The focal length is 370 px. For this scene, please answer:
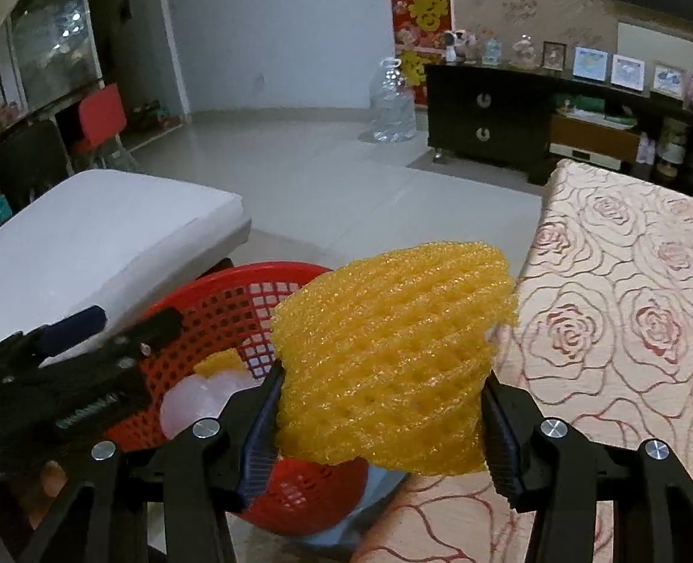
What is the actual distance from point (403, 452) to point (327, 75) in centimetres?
237.7

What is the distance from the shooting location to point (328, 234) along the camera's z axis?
1.20 metres

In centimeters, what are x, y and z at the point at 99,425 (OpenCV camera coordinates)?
(-9.4, 5.4, 10.8)

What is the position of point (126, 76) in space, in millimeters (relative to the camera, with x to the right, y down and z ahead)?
(-2781, -2451, 3428)

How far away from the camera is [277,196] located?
149.3 cm

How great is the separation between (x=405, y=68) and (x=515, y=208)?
1.06m

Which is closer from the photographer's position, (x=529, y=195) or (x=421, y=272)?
(x=421, y=272)

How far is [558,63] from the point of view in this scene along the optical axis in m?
0.99

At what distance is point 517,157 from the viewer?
1.25 m

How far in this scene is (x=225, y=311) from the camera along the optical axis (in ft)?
1.05

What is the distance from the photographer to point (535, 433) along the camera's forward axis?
0.07 metres

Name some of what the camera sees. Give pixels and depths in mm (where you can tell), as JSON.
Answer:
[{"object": "yellow foam fruit net", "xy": [390, 354]}, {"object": "rose-patterned cloth", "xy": [653, 330], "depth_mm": 249}, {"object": "basket", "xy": [241, 306], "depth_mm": 325}, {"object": "dark TV cabinet", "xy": [504, 127], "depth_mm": 1213}, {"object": "large water bottle", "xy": [393, 106]}]

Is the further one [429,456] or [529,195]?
[529,195]

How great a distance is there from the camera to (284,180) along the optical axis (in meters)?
1.61

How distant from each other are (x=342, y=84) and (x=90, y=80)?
7.481ft

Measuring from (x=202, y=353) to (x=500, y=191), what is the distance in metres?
1.25

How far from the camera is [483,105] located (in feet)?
3.95

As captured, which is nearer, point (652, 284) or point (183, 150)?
point (652, 284)
